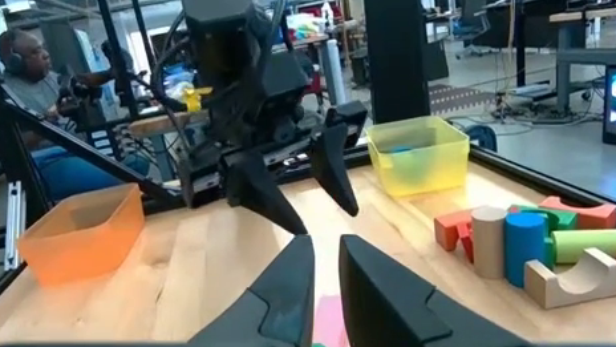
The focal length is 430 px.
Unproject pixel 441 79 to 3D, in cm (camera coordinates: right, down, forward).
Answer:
(134.2, -95.0, 452.1)

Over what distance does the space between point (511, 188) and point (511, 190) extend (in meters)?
0.010

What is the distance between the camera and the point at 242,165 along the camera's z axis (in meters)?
0.344

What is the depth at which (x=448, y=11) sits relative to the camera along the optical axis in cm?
440.0

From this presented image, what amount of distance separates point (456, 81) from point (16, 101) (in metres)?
4.252

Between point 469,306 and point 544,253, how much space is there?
3.16 inches

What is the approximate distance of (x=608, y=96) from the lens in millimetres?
3064

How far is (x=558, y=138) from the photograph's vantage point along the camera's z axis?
325.8 centimetres

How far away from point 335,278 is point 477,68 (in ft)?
14.999

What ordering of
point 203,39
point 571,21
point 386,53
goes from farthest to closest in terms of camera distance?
point 571,21 → point 386,53 → point 203,39

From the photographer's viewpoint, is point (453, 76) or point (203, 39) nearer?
point (203, 39)

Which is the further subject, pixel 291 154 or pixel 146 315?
pixel 146 315

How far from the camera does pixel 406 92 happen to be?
3091 millimetres

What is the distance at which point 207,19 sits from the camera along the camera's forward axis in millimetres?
339

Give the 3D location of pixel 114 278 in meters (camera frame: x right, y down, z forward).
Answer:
(-0.248, 0.135, 0.539)

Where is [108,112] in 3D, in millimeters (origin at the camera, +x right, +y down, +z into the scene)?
(-975, -298, 2070)

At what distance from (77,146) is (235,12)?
46.2 centimetres

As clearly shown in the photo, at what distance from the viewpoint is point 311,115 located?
39.8 centimetres

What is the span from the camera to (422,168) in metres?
0.609

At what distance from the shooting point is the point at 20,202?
0.681 meters

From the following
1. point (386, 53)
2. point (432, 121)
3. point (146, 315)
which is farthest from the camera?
point (386, 53)

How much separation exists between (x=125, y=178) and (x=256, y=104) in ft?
1.514
